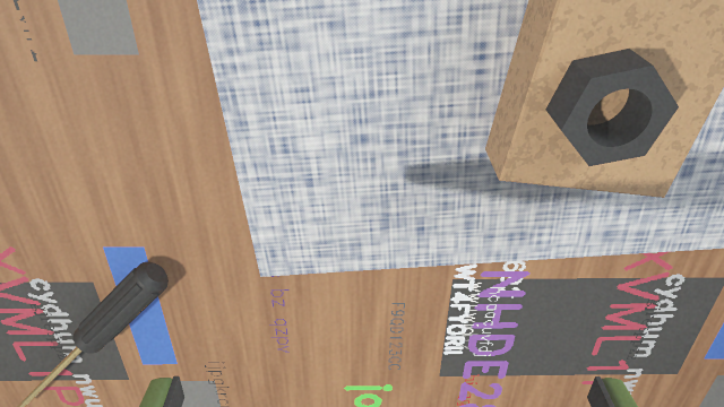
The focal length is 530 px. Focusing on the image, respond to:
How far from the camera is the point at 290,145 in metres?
0.22

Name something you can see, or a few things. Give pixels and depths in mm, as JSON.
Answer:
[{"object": "box", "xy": [597, 31], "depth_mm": 171}, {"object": "screwdriver", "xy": [112, 315], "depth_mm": 254}, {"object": "nut", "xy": [628, 122], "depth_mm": 181}]

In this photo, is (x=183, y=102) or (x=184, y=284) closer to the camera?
(x=183, y=102)

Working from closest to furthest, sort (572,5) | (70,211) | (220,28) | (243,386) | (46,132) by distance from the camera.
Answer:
(572,5), (220,28), (46,132), (70,211), (243,386)

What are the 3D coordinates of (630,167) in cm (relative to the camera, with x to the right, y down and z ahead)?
(10.2, -1.4, 20.0)

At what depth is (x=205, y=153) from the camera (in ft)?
0.74

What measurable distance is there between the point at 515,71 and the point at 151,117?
0.477 ft

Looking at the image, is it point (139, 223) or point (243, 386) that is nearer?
point (139, 223)

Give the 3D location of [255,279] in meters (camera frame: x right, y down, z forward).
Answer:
(-0.054, 0.038, 0.266)

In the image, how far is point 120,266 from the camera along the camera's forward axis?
25.9cm

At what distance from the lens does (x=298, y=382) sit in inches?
12.25

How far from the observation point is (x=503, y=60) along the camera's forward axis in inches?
8.03

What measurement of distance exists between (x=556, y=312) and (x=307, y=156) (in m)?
0.16

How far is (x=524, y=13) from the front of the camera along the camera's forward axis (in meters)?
0.19

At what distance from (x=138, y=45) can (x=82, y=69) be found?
26mm

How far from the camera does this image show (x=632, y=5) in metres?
0.17

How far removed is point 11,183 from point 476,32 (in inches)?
8.17

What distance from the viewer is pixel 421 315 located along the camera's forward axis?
0.28m
